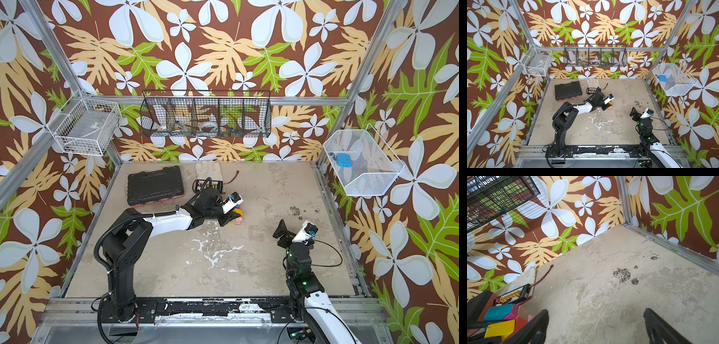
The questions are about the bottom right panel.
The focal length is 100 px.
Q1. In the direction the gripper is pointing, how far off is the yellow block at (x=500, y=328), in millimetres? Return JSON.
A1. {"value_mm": 55}

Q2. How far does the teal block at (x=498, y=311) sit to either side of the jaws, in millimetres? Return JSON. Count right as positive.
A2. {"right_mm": -215}

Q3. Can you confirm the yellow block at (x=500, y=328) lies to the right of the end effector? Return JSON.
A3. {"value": false}

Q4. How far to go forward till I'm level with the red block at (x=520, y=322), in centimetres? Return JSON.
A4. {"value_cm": 7.6}

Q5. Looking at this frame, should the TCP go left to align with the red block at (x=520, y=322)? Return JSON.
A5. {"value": true}

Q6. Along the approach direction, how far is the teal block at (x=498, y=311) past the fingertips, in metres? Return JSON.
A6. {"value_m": 0.082}

